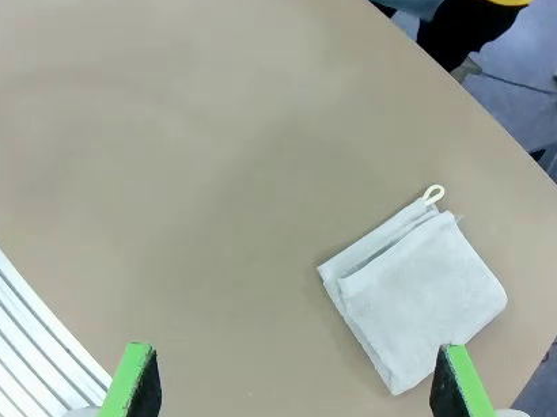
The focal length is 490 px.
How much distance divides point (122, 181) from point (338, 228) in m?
0.262

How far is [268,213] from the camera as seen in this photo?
1.885 feet

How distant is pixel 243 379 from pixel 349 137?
322 mm

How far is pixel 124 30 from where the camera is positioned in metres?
0.607

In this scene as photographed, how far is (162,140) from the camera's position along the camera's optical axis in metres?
0.577

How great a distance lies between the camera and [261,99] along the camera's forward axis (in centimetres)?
60.9

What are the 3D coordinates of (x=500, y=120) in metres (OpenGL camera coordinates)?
(0.839, 0.338, -1.715)

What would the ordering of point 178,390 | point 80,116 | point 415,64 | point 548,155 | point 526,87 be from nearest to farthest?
1. point 178,390
2. point 80,116
3. point 415,64
4. point 548,155
5. point 526,87

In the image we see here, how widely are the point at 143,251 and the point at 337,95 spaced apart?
31.4 cm

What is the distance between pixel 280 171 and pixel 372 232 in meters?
0.133

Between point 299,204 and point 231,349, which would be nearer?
point 231,349

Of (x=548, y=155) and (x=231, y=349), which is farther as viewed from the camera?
(x=548, y=155)

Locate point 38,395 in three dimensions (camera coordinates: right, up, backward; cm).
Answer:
(-33.9, -26.1, -60.0)

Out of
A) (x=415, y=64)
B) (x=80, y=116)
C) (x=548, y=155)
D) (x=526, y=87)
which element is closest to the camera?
(x=80, y=116)

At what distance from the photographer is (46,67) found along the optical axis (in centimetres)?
57.9

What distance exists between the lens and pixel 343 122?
61.8cm

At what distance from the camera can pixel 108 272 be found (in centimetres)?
53.0

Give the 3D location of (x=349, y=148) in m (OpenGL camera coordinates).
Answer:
(0.089, 0.075, -0.610)

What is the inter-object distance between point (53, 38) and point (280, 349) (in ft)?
1.629

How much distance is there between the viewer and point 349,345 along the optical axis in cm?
55.1

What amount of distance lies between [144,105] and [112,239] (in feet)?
0.559

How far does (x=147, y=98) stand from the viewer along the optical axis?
588 millimetres

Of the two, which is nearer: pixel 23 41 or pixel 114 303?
pixel 114 303
